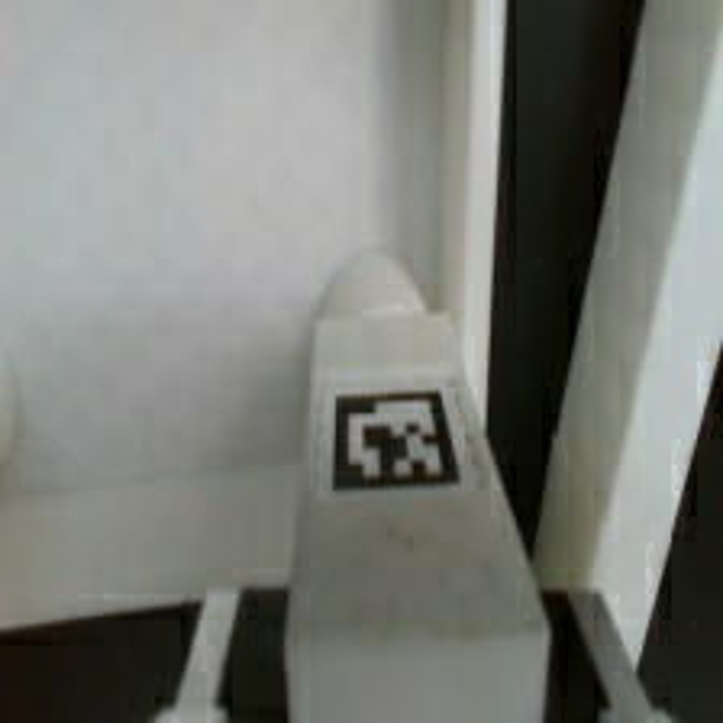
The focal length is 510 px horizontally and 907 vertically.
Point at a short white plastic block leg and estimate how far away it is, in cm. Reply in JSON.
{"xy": [414, 598], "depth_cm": 6.5}
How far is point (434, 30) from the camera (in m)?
0.14
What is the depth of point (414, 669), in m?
0.06
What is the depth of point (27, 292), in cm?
14.0
